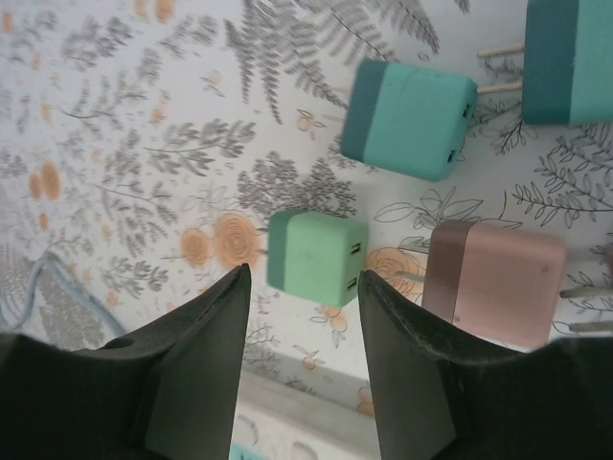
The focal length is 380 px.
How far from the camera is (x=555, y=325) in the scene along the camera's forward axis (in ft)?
0.496

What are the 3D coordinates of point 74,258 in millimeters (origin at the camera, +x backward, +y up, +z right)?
(-382, -30, -240)

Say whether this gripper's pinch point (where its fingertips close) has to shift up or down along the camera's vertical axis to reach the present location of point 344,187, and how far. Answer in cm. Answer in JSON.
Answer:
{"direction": "up", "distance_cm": 4.0}

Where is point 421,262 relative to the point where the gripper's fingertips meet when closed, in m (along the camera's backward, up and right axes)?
(-0.029, 0.003, 0.055)

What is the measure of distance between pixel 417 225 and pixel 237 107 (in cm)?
12.8

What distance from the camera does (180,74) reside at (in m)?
0.249

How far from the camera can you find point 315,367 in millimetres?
226

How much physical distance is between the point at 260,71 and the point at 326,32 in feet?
0.150

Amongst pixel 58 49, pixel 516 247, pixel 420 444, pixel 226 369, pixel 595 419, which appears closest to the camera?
pixel 595 419

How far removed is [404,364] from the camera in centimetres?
7.7

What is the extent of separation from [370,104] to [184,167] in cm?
15.7

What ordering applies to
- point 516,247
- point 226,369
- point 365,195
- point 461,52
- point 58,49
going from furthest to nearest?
1. point 58,49
2. point 365,195
3. point 461,52
4. point 516,247
5. point 226,369

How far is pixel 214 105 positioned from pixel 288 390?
0.603 feet

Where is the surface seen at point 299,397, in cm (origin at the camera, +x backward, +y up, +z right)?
(-22.5, -10.1, -0.5)

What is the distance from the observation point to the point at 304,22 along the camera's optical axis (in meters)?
0.192

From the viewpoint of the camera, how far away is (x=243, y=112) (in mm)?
224

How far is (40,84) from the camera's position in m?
0.361

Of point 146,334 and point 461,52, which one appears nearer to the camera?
point 146,334

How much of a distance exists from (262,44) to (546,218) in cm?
16.6

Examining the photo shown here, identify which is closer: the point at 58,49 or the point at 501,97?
the point at 501,97

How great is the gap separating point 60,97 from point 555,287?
0.405 metres

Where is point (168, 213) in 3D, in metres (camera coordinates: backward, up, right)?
(-0.281, 0.011, -0.105)

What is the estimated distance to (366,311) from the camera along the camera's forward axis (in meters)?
0.126

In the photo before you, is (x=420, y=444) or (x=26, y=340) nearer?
(x=26, y=340)

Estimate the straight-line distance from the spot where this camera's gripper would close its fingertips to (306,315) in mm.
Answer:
81

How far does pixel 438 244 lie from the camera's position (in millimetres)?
148

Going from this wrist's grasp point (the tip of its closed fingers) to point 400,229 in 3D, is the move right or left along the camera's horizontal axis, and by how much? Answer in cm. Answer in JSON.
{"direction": "right", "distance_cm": 4.6}
